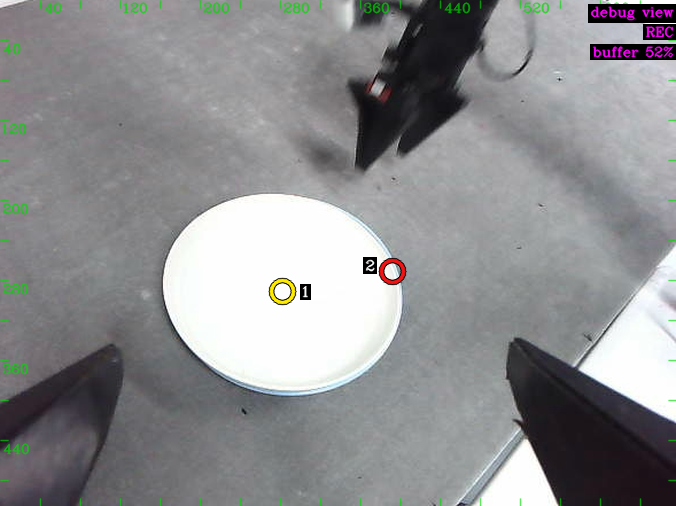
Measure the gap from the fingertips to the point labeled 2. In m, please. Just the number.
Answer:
0.374
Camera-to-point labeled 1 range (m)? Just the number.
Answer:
0.478
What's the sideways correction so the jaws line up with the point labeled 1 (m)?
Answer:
left 0.033
